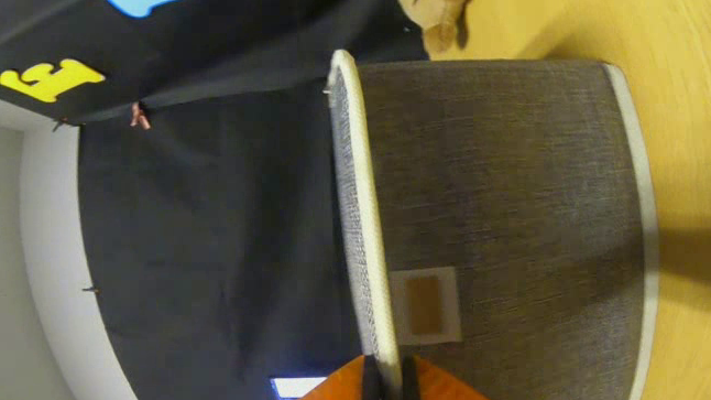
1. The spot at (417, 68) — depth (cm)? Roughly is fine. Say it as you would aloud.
sixteen centimetres
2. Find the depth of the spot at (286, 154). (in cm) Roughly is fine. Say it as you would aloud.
one hundred fifteen centimetres
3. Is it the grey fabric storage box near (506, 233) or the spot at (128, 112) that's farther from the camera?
the spot at (128, 112)
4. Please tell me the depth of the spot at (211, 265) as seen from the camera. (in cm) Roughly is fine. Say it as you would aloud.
one hundred eighteen centimetres
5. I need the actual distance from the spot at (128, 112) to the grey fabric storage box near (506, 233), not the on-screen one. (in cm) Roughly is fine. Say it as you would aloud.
one hundred fifty-five centimetres
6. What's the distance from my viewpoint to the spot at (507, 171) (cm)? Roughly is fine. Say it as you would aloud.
sixteen centimetres
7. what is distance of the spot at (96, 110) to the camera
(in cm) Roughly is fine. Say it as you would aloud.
one hundred fourteen centimetres
